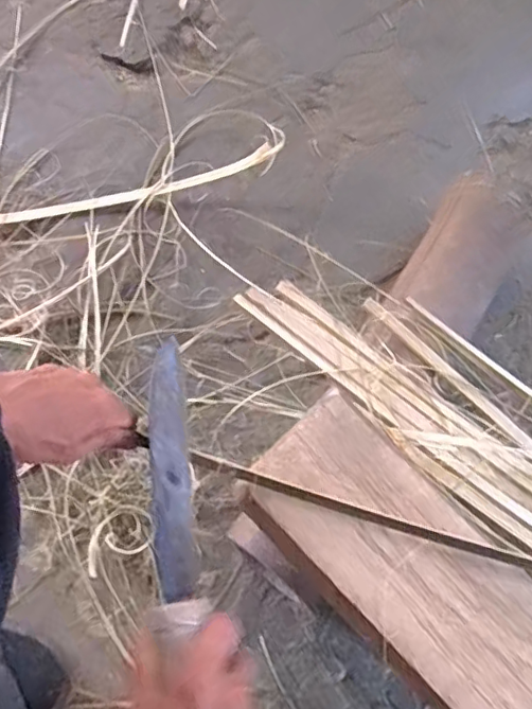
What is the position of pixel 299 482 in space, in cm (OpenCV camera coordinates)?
(2.5, 9.8, 48.5)

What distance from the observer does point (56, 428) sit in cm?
40.2

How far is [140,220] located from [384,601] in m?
0.476

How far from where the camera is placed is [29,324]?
24.74 inches

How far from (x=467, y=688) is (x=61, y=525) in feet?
1.217

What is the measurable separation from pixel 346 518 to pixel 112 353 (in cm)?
29.7

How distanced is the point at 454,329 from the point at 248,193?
0.981 ft

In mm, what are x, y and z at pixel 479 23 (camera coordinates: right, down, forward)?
(320, -499, 859)

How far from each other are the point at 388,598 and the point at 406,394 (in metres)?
0.175

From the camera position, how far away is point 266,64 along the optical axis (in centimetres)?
79.9

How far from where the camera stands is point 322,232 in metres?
0.731

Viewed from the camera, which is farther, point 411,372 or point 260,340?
point 260,340

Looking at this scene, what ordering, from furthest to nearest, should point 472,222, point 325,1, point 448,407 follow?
point 325,1
point 472,222
point 448,407

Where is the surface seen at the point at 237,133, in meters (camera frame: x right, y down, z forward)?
(-0.037, -0.288, 0.742)

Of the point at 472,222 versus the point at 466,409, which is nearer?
the point at 466,409

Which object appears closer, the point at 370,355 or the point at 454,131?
the point at 370,355

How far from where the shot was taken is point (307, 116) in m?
0.782

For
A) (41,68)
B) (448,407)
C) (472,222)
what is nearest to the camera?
(448,407)

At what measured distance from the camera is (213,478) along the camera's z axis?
617mm

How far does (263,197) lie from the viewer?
73.2cm

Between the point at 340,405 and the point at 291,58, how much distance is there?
21.46 inches

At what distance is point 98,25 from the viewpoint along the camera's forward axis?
793 millimetres

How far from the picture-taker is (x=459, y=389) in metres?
0.573
